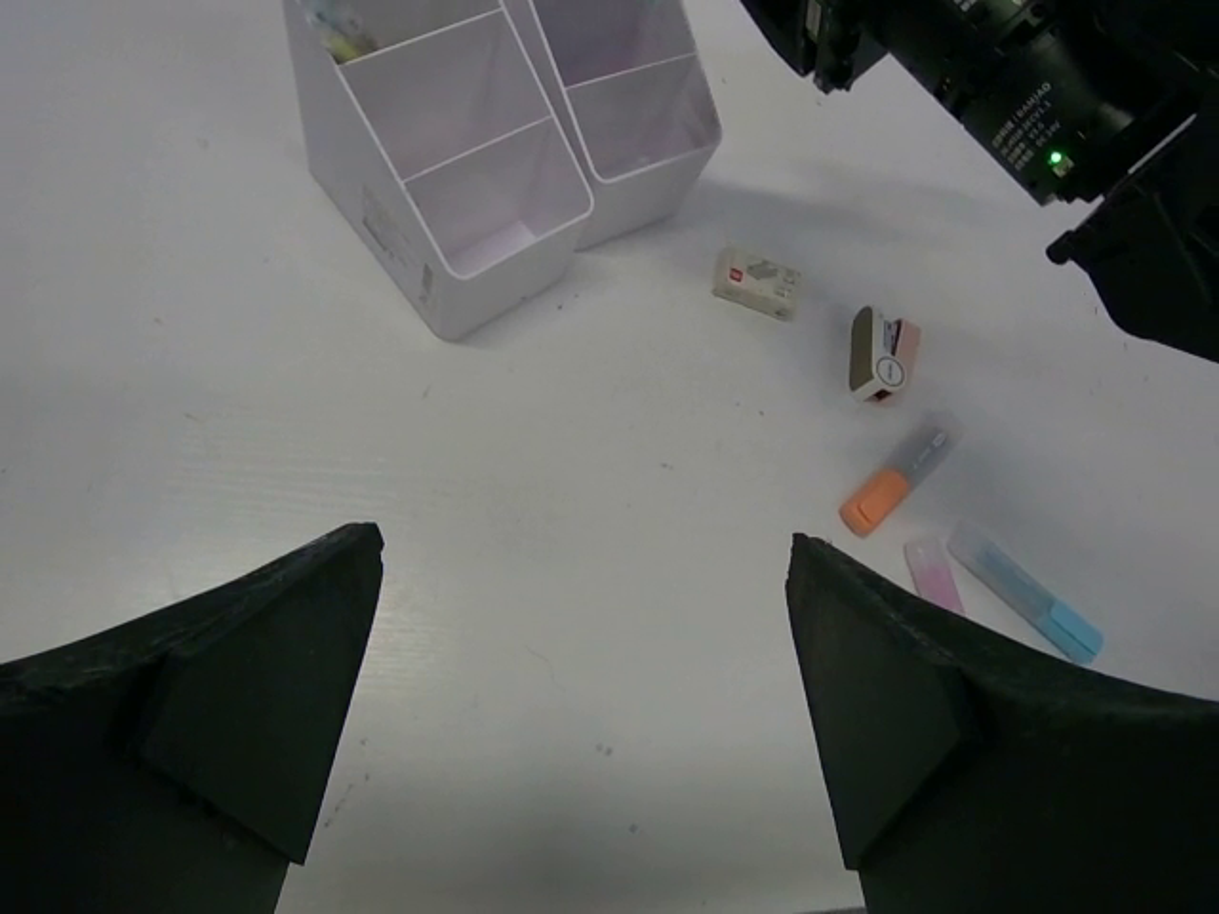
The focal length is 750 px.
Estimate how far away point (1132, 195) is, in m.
0.257
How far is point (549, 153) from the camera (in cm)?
39.9
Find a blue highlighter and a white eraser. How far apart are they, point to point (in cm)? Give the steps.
Blue highlighter: at (1029, 595), depth ≈ 47.3 cm
White eraser: at (757, 282), depth ≈ 48.3 cm
Difference in the image plane ≈ 26.5 cm
Depth difference = 48.3 - 47.3 = 1.0 cm
Distance = √(difference in the image plane² + depth difference²) = √(26.5² + 1.0²) = 26.5 cm
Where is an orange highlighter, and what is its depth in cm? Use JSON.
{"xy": [892, 486], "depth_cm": 46.3}
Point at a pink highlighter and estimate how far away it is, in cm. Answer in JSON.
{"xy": [934, 572], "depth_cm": 46.9}
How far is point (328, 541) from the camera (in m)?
0.132
